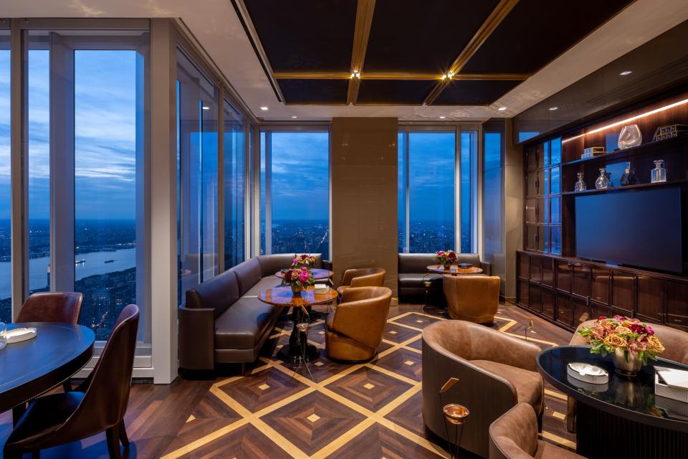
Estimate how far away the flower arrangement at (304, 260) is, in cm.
452.7
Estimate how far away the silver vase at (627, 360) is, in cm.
177.1
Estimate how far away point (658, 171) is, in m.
3.52
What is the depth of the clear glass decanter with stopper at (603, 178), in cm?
423.4
